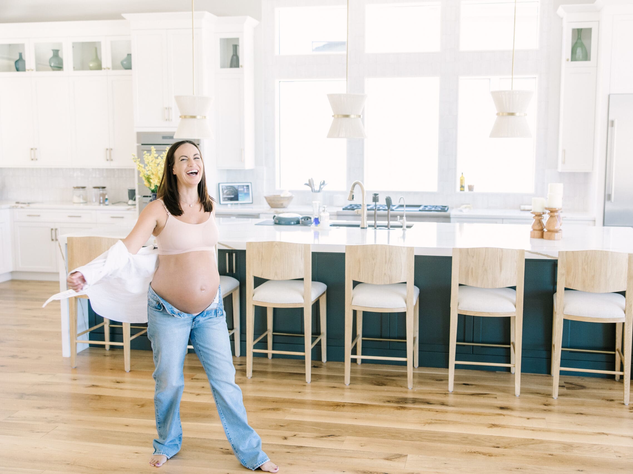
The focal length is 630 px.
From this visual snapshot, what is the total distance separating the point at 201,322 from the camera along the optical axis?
2839mm

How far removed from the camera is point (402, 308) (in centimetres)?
380

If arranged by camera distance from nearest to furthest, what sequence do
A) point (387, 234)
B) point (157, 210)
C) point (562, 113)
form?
point (157, 210)
point (387, 234)
point (562, 113)

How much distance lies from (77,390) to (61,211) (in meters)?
3.58

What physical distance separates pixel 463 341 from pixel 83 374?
2.54 metres

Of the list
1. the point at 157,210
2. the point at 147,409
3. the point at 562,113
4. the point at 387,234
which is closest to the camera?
the point at 157,210

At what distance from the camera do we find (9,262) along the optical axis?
281 inches

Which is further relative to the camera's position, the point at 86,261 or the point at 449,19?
the point at 449,19

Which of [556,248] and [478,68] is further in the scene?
[478,68]

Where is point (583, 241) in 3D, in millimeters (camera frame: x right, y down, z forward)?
(1771, 33, 4129)

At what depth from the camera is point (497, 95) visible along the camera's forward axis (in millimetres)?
3909

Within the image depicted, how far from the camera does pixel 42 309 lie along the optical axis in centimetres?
591

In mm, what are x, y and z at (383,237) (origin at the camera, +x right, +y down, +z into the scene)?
(469, 6, 4381)

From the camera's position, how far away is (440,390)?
3.86 m

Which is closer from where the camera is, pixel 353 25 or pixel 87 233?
pixel 87 233

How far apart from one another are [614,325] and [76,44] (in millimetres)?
6061

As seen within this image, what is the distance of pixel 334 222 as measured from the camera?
5.26 metres

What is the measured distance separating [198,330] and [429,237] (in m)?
2.09

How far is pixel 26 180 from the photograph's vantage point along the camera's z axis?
7.65 metres

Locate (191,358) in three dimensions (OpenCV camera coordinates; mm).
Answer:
(-896, 872, 4489)

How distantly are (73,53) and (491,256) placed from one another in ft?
17.8

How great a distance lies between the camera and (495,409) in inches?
140

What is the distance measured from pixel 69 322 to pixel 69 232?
109 inches
